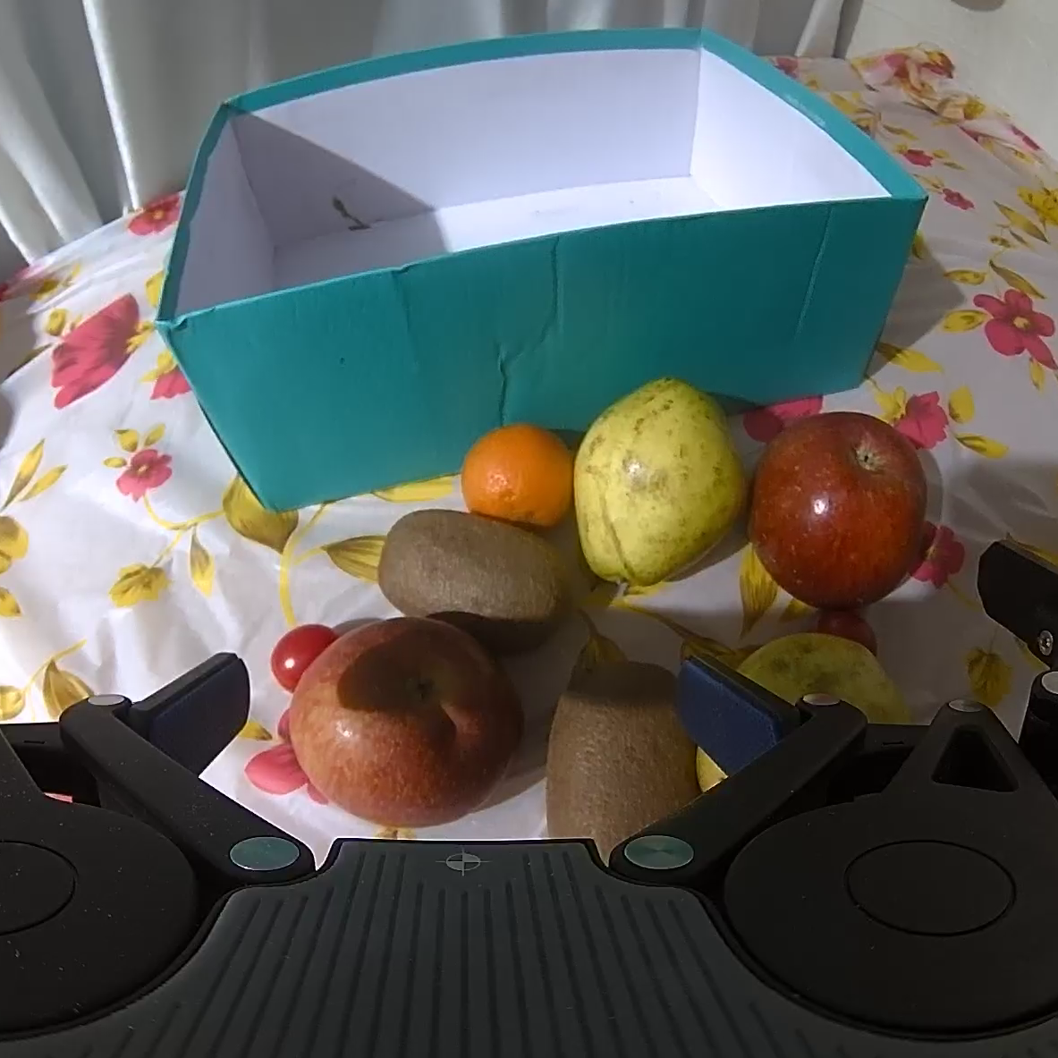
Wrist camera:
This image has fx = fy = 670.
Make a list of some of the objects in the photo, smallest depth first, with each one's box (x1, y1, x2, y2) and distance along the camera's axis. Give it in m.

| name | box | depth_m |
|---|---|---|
| yellow-green pear | [697, 632, 911, 791] | 0.166 |
| red apple | [289, 617, 523, 827] | 0.171 |
| brown kiwi | [546, 663, 698, 859] | 0.172 |
| red apple | [749, 412, 927, 610] | 0.193 |
| red cherry tomato | [817, 610, 877, 655] | 0.202 |
| yellow-green pear | [574, 378, 745, 586] | 0.206 |
| brown kiwi | [377, 510, 570, 654] | 0.212 |
| red cherry tomato | [270, 624, 338, 692] | 0.223 |
| orange tangerine | [461, 423, 573, 528] | 0.233 |
| teal box | [158, 29, 926, 508] | 0.364 |

